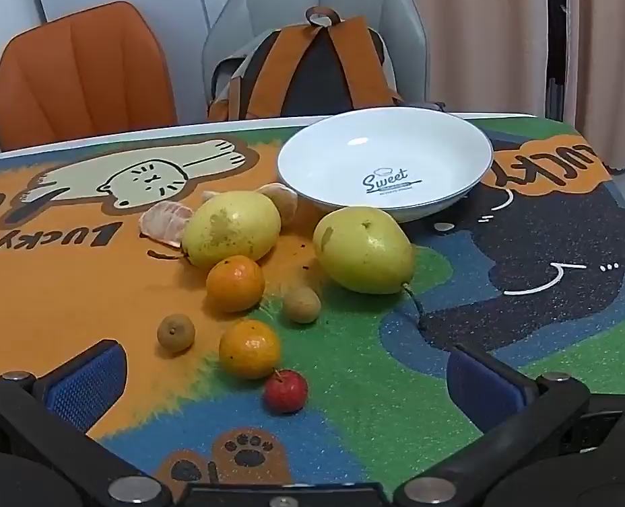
1. Does pixel (50, 368) appear deeper in the image than pixel (288, 372)?
Yep
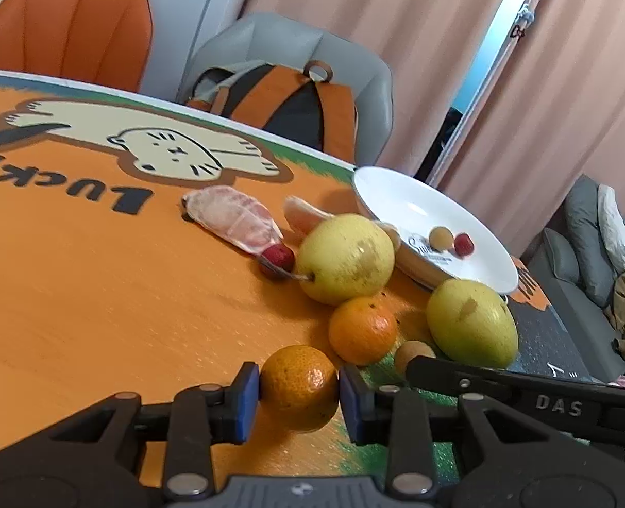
2. Does pixel (415, 148) appear deeper in the image than pixel (288, 274)?
Yep
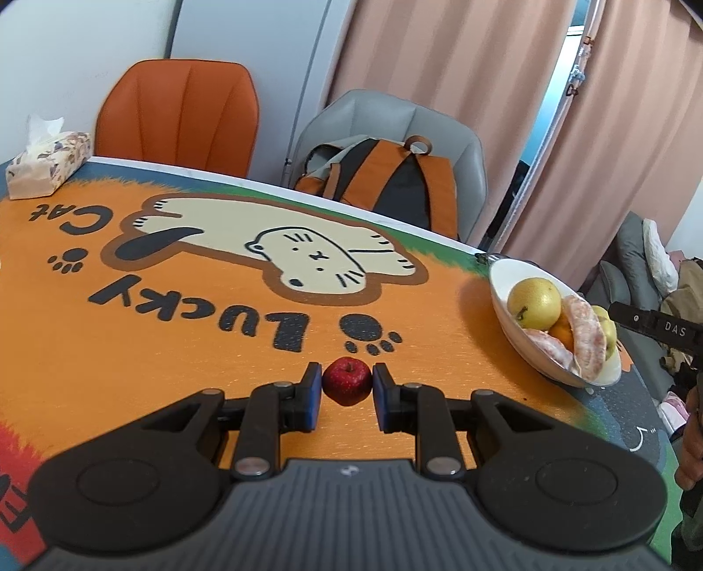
3. Does pixel (349, 79) appear deeper in the image than pixel (189, 247)?
Yep
